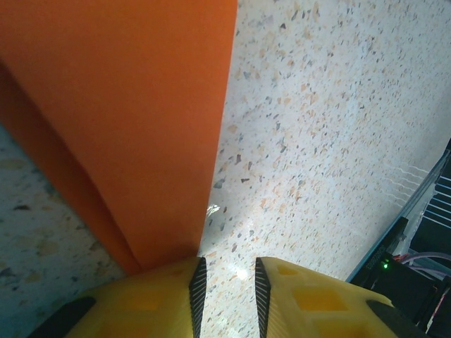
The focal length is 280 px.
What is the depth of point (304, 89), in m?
0.097
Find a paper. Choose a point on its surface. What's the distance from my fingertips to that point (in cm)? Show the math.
Where the fingertips would meet: pixel (229, 269), depth: about 9.3 cm
Paper: pixel (127, 105), depth: about 5.4 cm
Ahead = object depth - fingertip depth = 5.4 - 9.3 = -3.9 cm
Right of the fingertips: about -2.1 cm
Down from the fingertips: about -4.7 cm
Distance = sqrt(ahead^2 + right^2 + down^2) = sqrt((-3.9)^2 + (-2.1)^2 + (-4.7)^2) = 6.5 cm
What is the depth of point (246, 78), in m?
0.076
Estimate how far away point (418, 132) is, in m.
0.257
